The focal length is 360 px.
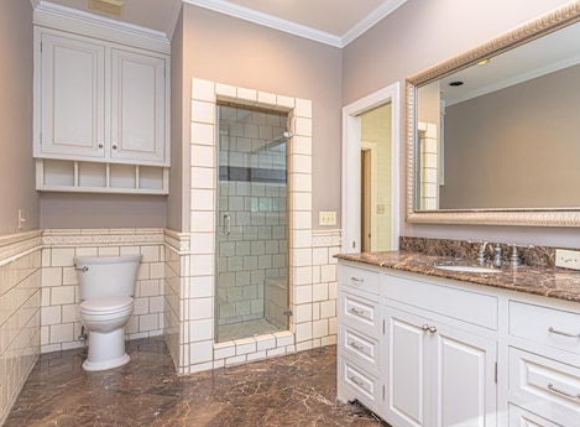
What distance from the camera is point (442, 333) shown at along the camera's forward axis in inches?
56.7

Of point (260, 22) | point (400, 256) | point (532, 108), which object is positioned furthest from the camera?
point (260, 22)

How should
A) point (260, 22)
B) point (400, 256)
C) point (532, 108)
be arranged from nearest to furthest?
point (532, 108)
point (400, 256)
point (260, 22)

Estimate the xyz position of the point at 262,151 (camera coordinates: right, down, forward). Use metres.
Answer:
(-0.21, -0.49, 2.98)

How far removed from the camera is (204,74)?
266 centimetres

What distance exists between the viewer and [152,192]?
3.18 m

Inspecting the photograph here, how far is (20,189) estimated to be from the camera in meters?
2.48

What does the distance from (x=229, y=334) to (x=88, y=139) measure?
1.87 meters

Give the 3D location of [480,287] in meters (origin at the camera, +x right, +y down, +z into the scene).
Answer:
(0.72, 0.28, 1.29)

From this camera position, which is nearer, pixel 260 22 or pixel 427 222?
pixel 427 222

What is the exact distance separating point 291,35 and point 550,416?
9.62 feet

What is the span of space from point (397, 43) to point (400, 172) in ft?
2.92

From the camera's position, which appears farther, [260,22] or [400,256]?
[260,22]

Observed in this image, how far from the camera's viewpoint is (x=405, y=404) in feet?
5.33

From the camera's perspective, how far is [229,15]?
108 inches

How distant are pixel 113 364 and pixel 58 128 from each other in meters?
1.80

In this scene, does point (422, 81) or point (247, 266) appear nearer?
point (422, 81)

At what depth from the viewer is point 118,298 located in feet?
9.28

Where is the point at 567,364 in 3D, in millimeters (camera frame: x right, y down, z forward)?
(840, 457, 1004)

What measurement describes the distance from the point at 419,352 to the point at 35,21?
133 inches

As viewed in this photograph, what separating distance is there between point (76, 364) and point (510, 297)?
2.90 m

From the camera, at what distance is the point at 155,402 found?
2.15 metres

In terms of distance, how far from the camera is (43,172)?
9.91 ft
